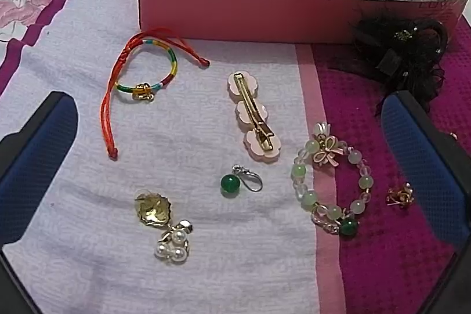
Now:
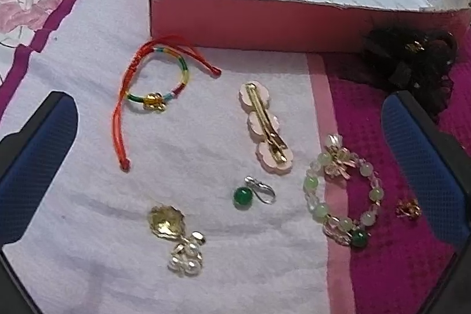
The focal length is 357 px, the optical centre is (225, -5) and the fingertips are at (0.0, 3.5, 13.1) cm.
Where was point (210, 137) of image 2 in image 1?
[198, 126]
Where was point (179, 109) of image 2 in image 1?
[168, 99]
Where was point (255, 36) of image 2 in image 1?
[243, 27]
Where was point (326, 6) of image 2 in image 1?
out of view
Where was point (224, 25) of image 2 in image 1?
[212, 16]
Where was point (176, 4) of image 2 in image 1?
out of view
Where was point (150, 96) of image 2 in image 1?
[138, 86]
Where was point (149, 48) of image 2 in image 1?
[138, 40]
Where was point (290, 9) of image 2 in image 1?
out of view
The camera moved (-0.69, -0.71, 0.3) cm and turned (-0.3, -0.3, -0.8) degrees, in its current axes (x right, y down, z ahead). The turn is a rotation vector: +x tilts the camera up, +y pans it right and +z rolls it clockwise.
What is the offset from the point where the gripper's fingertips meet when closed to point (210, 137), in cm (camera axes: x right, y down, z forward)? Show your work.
In image 1: (198, 126)
Lens distortion: too large to triangulate
Depth by eye ≈ 19.1 cm
Right of the camera ≈ -0.8 cm
Down from the camera ≈ 8.0 cm
Offset = (right, down, depth) - fingertips = (-0.8, 8.0, 19.1) - (0.0, 3.5, 13.1) = (-0.8, 4.5, 6.0) cm
Would the fingertips close on that exact spot? no
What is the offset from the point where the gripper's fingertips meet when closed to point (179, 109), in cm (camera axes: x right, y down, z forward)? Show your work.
In image 1: (168, 99)
Lens distortion: too large to triangulate
Depth by eye ≈ 20.5 cm
Right of the camera ≈ -2.7 cm
Down from the camera ≈ 6.8 cm
Offset = (right, down, depth) - fingertips = (-2.7, 6.8, 20.5) - (0.0, 3.5, 13.1) = (-2.7, 3.3, 7.4) cm
Would the fingertips close on that exact spot? no
